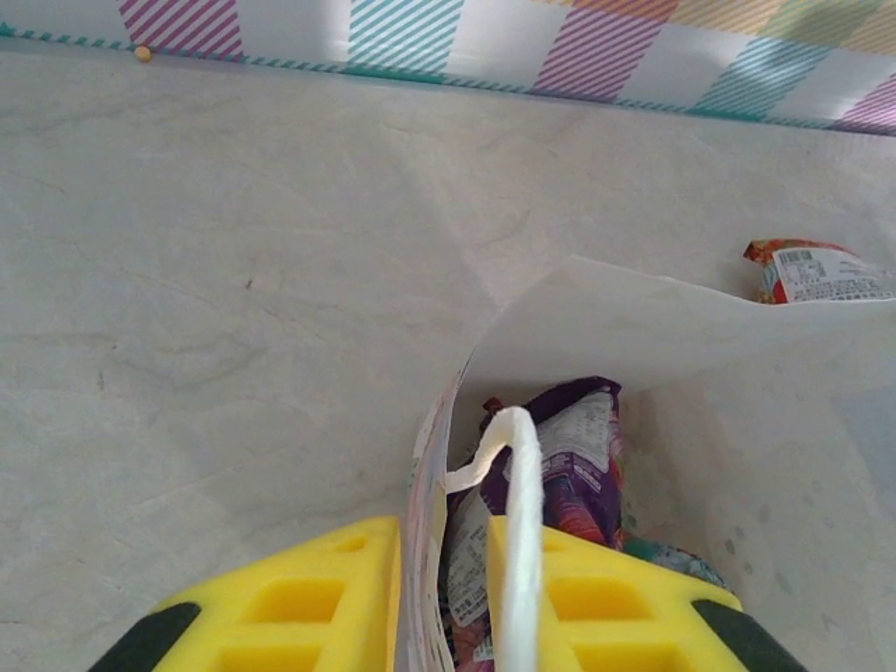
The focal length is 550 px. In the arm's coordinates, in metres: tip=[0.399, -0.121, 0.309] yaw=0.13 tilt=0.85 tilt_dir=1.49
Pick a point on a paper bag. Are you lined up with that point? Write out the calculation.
Paper bag: pixel (760, 406)
Spot straight below the gripper: (340, 548)
Error right in the picture ≈ 0.164 m
Error up in the picture ≈ 0.055 m
Picture right, in the arm's axes = (cos(yaw), sin(yaw)) = (cos(0.13), sin(0.13)) = (0.992, 0.130)
Picture up, in the arm's axes = (-sin(yaw), cos(yaw)) = (-0.130, 0.992)
Move = error right × picture right + error up × picture up = 0.164 × (0.992, 0.130) + 0.055 × (-0.130, 0.992) = (0.156, 0.076) m
New position = tip + move = (0.399, -0.121) + (0.156, 0.076) = (0.555, -0.045) m
Length of the move = √(0.156² + 0.076²) = 0.174 m
Lined up (within 0.02 m)? 0.174 ≥ 0.02, so no
